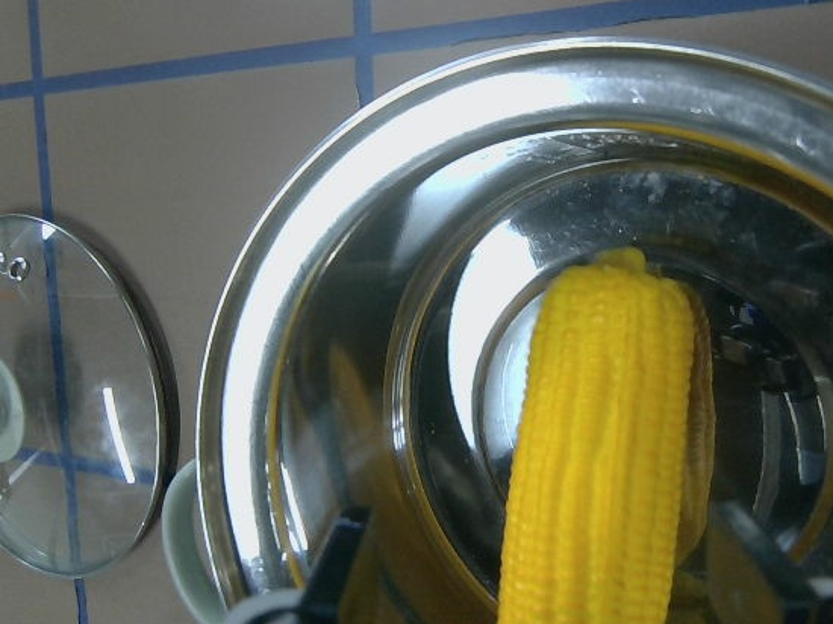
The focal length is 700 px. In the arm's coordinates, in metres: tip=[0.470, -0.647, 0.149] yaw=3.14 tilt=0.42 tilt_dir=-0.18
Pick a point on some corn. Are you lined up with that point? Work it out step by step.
Corn: pixel (611, 482)
Where the gripper would land: (577, 493)
Offset right in the image ≈ 0.008 m
Offset up in the image ≈ 0.003 m
Image right, in the arm's axes = (cos(yaw), sin(yaw)) = (cos(3.14), sin(3.14)) = (-1.000, 0.002)
Image up, in the arm's axes = (-sin(yaw), cos(yaw)) = (-0.002, -1.000)
Move = offset right * image right + offset up * image up = 0.008 * (-1.000, 0.002) + 0.003 * (-0.002, -1.000) = (-0.008, -0.003) m
Target = tip + move = (0.470, -0.647) + (-0.008, -0.003) = (0.462, -0.650) m
Length of the move = sqrt((-0.008)^2 + (-0.003)^2) = 0.009 m
Lined up (within 0.02 m)? 0.009 < 0.02, so yes
